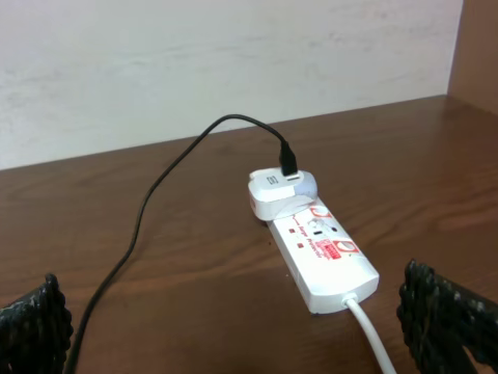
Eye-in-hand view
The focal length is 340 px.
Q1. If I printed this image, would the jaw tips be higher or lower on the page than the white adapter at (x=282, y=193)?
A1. Lower.

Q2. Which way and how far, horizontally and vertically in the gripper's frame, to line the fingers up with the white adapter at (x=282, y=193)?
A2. Right 5.6 cm, down 7.6 cm.

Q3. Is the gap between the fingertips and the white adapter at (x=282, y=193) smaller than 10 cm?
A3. No.

